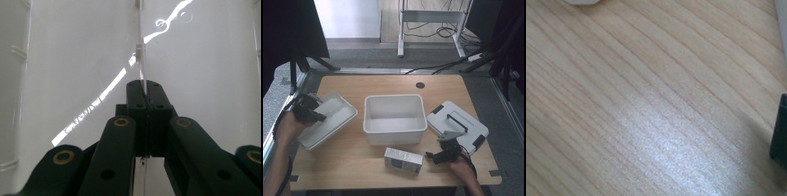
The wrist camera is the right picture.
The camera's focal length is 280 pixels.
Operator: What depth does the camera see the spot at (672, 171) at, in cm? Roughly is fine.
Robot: 10 centimetres, roughly.
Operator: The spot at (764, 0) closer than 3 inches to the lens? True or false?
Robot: False.
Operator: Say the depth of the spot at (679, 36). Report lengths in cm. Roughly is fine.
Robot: I'd estimate 12 centimetres.
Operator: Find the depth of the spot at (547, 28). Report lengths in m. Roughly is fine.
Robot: Approximately 0.12 metres.
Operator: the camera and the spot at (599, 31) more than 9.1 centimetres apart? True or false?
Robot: True.
